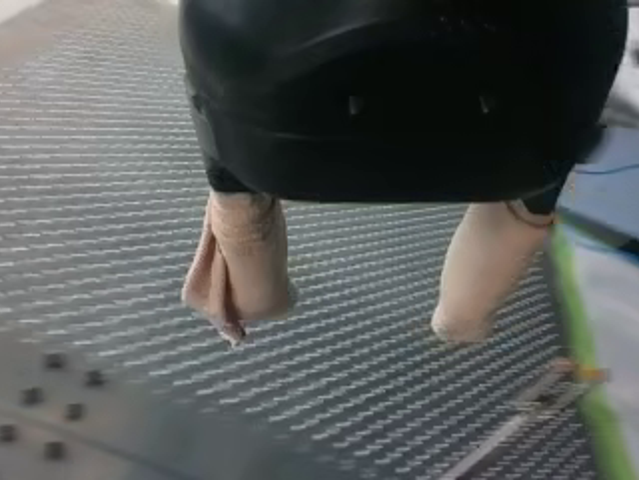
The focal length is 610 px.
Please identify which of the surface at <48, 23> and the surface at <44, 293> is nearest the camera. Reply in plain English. Comparing how far the surface at <48, 23> and the surface at <44, 293> are from the camera, the nearer is the surface at <44, 293>.
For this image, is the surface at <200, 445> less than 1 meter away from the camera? Yes
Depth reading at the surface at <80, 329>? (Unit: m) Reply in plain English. From the viewpoint of this photo, the surface at <80, 329> is 0.466 meters away.
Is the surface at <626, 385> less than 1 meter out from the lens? Yes
